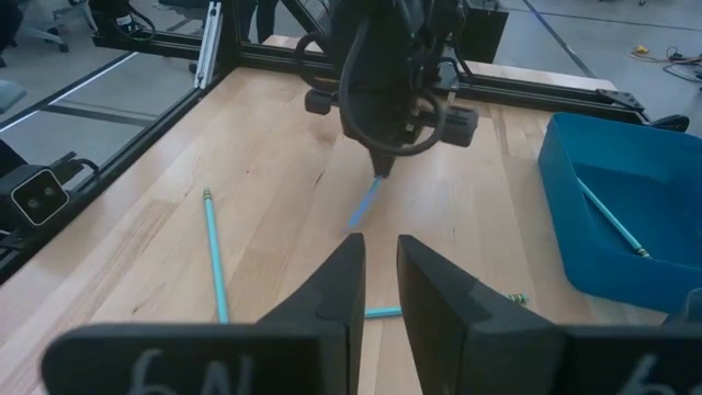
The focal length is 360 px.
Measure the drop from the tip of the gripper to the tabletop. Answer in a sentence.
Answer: The tips are 19.3 cm up.
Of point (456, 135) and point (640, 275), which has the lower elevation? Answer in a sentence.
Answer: Point (640, 275) is lower.
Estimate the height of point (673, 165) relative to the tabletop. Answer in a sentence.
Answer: It's 2.9 cm up.
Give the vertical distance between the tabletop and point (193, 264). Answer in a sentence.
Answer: Its height is 0.0 cm.
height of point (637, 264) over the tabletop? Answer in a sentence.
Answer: Its height is 5.6 cm.
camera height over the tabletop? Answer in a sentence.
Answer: The camera is at 27.8 cm.
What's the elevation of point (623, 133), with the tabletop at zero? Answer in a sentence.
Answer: Its height is 5.6 cm.
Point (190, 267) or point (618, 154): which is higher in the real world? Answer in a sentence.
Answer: It's point (618, 154).
